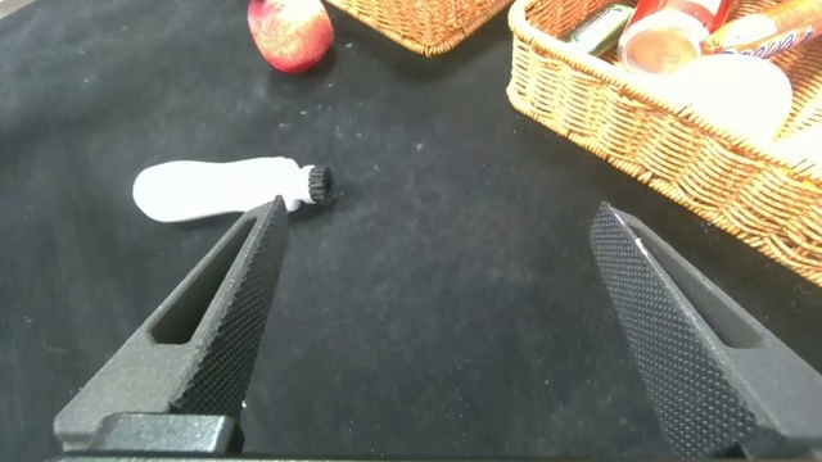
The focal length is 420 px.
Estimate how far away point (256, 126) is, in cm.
36.9
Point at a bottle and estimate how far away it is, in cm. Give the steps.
Pixel: (186, 190)
Endpoints: (132, 195), (332, 177)
Span in pixels = √((332 − 132)² + (195 − 177)²) = 201 px
True span ≈ 15.2 cm
Depth = focal length × true span ÷ span in pixels = 420 × 15.2 ÷ 201 = 31.8 cm
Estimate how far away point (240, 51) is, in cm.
43.2
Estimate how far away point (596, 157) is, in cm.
28.7
